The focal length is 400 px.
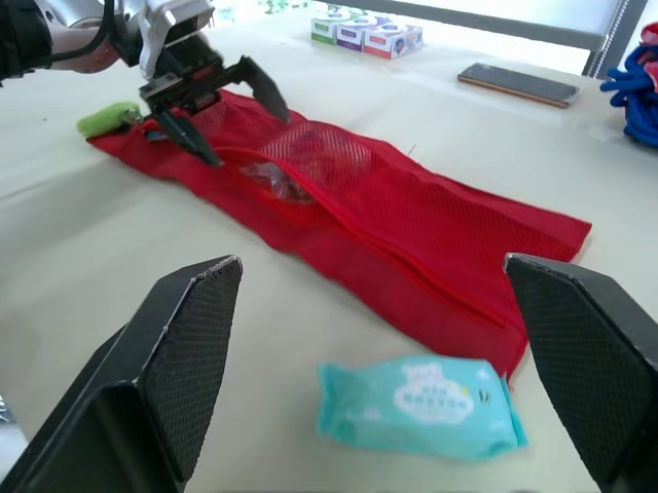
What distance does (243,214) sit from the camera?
1.117 feet

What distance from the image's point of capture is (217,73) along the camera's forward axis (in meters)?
0.35

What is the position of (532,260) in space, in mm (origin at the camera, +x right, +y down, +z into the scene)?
(46, 3, 91)

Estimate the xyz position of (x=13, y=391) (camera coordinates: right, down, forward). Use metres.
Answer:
(-0.187, 0.084, 0.233)

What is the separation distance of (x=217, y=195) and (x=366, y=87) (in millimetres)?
303

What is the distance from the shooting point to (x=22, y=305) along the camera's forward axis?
10.98 inches

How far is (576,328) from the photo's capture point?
0.240 ft

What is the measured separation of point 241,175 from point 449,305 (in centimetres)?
21.8

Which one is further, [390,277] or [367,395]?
[390,277]

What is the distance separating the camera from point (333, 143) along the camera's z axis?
0.39 meters

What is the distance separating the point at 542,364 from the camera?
0.09 m

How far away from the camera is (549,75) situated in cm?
58.7

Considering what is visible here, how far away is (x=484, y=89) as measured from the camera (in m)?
0.55

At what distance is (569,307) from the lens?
2.96 inches

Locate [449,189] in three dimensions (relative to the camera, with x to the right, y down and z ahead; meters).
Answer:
(0.105, -0.052, 0.355)

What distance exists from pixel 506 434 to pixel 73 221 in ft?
1.19

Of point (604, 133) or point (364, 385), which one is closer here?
point (364, 385)

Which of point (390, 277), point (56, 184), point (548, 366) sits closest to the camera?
point (548, 366)

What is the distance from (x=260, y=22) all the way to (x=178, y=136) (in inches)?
23.62

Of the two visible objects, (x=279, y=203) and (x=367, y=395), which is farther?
(x=279, y=203)

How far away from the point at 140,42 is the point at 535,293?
346 millimetres

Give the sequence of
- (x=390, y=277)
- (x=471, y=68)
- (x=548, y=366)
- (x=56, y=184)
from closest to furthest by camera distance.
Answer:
(x=548, y=366), (x=390, y=277), (x=56, y=184), (x=471, y=68)

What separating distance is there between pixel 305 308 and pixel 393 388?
89 mm
